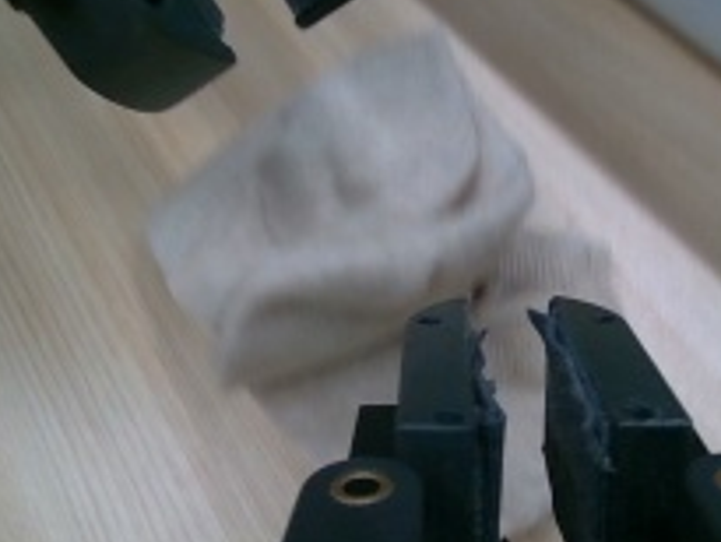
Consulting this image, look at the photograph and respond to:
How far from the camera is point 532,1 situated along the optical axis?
0.731 ft

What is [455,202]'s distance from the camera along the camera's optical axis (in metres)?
0.17

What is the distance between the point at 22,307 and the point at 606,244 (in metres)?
0.14

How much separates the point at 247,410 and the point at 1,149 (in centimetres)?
11.2

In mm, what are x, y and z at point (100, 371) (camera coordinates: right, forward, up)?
(-59, 183, -23)

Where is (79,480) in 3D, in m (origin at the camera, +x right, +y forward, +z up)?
(-0.060, 0.170, -0.045)

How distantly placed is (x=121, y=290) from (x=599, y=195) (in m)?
0.12

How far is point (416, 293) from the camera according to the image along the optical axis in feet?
0.53

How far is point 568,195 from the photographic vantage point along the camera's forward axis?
18.6cm

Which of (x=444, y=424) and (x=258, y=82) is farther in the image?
(x=258, y=82)

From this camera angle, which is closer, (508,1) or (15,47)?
(508,1)

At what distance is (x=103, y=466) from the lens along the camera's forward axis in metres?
0.17

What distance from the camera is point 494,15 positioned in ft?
0.73

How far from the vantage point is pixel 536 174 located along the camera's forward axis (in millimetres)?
191

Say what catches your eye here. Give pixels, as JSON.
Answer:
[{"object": "sock", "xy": [353, 223]}]

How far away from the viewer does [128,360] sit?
183mm

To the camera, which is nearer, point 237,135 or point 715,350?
point 715,350
